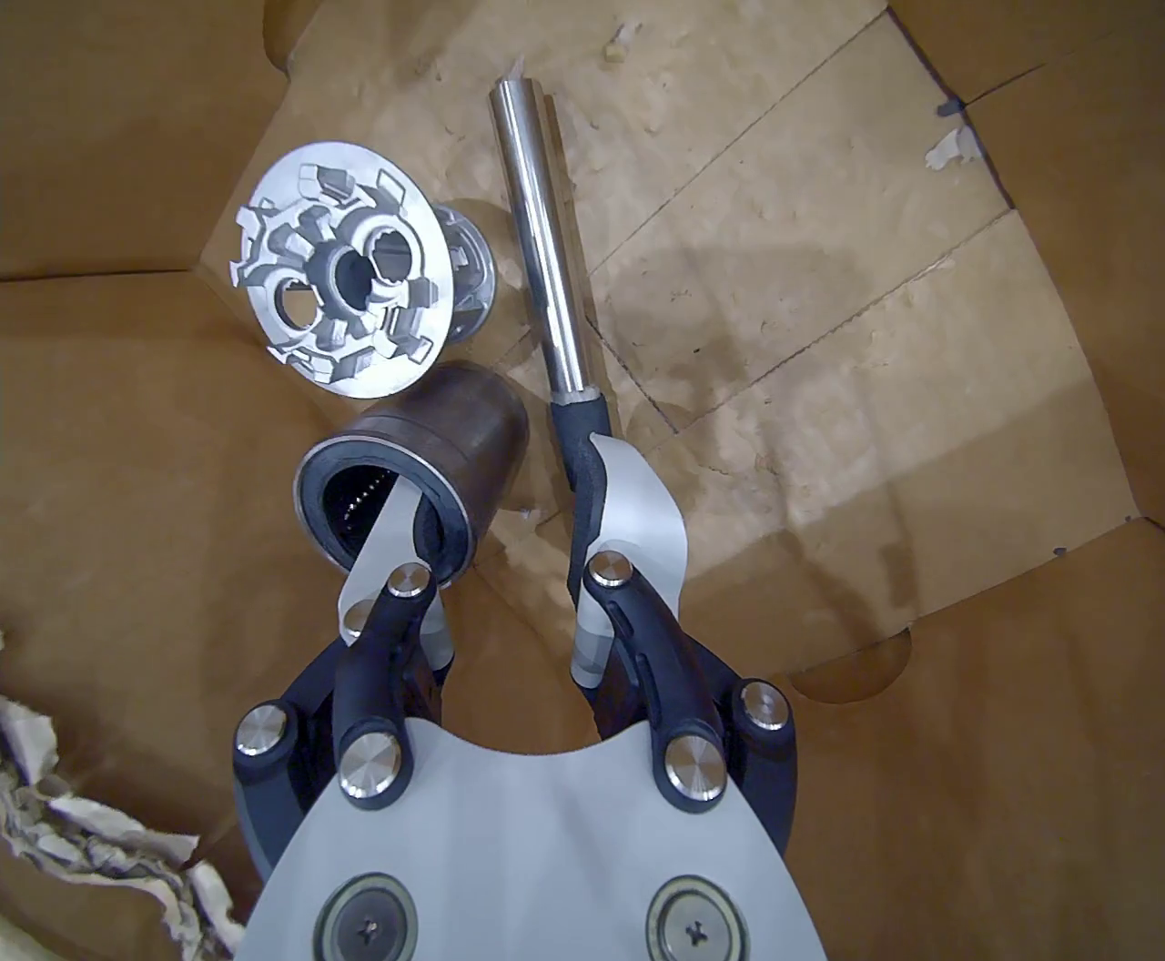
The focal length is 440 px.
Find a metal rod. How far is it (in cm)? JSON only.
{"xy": [515, 101], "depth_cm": 11.5}
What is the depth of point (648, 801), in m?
0.055
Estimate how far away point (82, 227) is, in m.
0.121
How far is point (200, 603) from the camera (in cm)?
11.6
